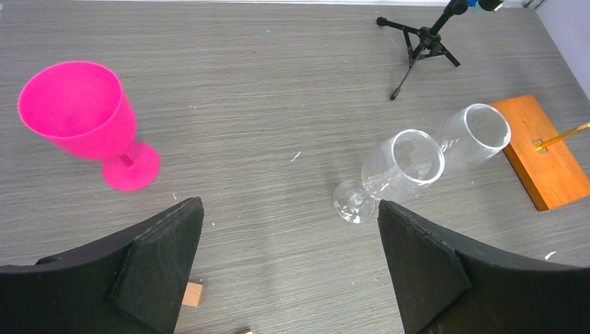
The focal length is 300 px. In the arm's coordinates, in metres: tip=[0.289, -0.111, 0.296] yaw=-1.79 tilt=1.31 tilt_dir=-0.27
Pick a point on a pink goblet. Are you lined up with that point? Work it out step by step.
Pink goblet: at (74, 107)
Going straight down, the gripper lands at: (254, 267)
Error right in the picture ≈ -0.204 m
Error up in the picture ≈ 0.142 m
Picture right, in the arm's axes = (cos(yaw), sin(yaw)) = (cos(-1.79), sin(-1.79)) = (-0.217, -0.976)
Picture up, in the arm's axes = (-sin(yaw), cos(yaw)) = (0.976, -0.217)
Move = error right × picture right + error up × picture up = -0.204 × (-0.217, -0.976) + 0.142 × (0.976, -0.217) = (0.183, 0.168) m
New position = tip + move = (0.289, -0.111) + (0.183, 0.168) = (0.472, 0.057) m
Distance to move = √(0.183² + 0.168²) = 0.248 m
Lined up (within 0.02 m)? 0.248 ≥ 0.02, so no
